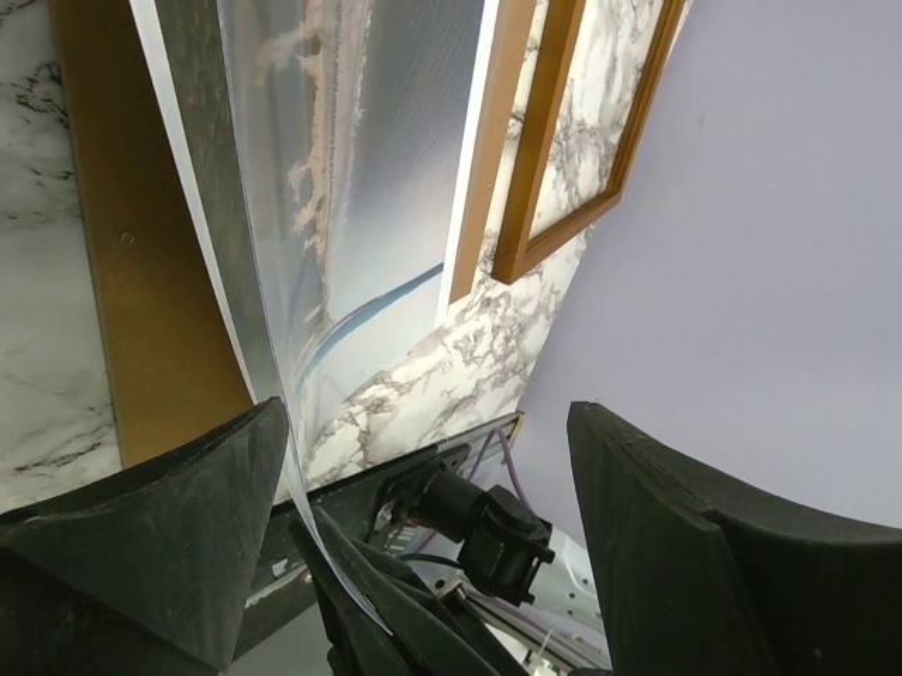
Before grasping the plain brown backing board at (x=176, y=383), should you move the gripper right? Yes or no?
No.

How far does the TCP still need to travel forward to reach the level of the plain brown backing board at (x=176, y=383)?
Approx. 61 millimetres.

